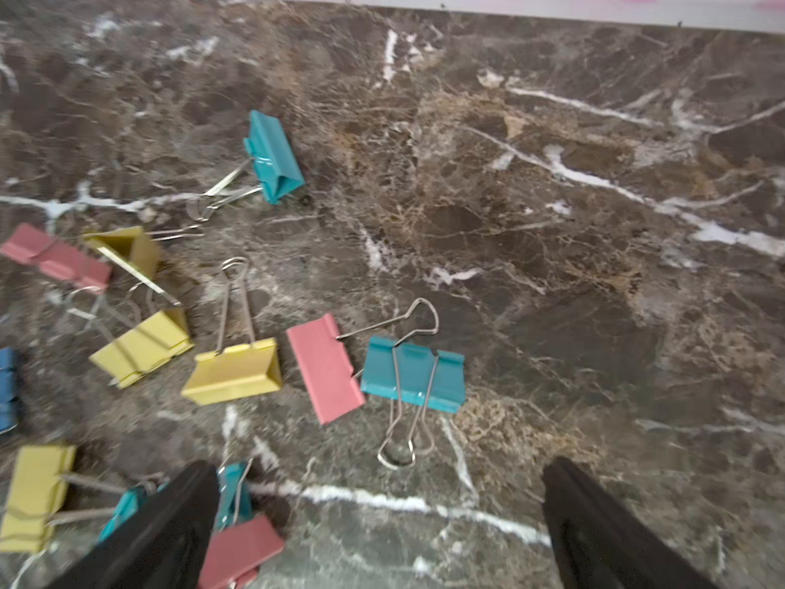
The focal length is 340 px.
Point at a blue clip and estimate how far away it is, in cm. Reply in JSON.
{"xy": [269, 149], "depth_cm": 21.1}
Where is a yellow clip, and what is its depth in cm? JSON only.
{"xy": [36, 493], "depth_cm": 19.2}
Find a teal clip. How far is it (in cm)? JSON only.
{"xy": [235, 497], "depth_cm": 17.8}
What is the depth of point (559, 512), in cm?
8.8
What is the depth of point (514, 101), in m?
0.21
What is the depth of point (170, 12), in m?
0.29
